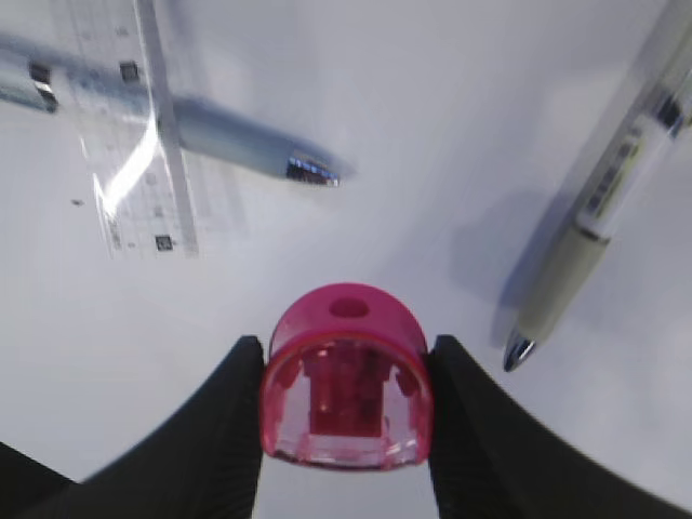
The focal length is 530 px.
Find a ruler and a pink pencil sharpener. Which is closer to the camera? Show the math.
Ruler: pixel (111, 35), depth ~ 15.4 cm
Pink pencil sharpener: pixel (347, 395), depth ~ 10.6 cm
Compare the depths: 10.6 < 15.4
Closer: pink pencil sharpener
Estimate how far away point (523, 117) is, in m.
0.155
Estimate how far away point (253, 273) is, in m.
0.187
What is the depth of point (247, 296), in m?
0.192
